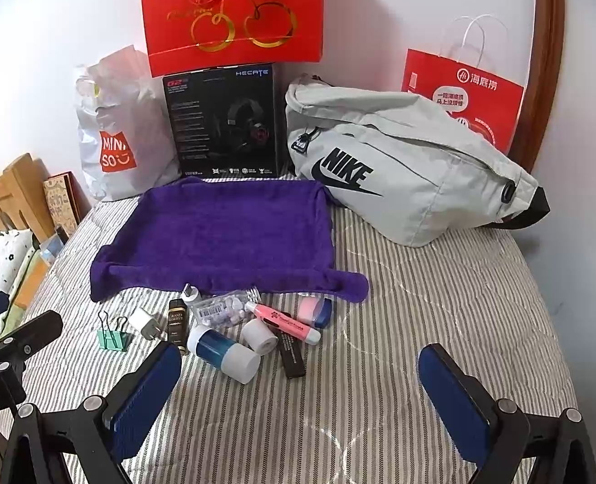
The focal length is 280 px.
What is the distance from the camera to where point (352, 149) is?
1.342 ft

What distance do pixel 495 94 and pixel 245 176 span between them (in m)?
0.530

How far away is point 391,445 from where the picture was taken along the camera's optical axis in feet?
0.681

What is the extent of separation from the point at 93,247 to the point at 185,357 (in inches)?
12.61

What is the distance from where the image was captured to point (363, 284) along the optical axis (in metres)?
0.324

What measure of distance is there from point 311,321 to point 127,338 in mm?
241

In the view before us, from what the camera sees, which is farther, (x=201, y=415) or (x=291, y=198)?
(x=291, y=198)

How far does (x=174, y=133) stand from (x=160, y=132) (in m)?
0.029

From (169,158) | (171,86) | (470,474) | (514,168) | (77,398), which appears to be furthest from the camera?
(169,158)

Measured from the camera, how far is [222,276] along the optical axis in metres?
0.332

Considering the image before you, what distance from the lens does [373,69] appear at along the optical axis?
46.9 centimetres

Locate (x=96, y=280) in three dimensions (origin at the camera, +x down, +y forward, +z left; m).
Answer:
(0.048, 0.319, 0.287)

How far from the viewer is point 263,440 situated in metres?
0.217

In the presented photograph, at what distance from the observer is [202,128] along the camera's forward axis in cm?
48.8

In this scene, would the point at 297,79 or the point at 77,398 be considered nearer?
the point at 77,398

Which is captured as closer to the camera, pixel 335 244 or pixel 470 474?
pixel 470 474

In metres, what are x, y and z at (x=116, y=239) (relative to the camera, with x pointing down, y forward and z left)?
(-0.010, 0.383, 0.292)

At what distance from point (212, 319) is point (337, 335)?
0.146 meters

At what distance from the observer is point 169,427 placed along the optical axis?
22.0 cm

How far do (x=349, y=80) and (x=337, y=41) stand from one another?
0.286 ft

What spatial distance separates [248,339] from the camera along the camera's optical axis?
0.281 meters

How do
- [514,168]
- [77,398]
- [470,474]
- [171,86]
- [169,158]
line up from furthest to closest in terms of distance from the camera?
1. [169,158]
2. [171,86]
3. [514,168]
4. [77,398]
5. [470,474]

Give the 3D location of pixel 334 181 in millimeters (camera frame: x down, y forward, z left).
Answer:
(-99, 445, -60)
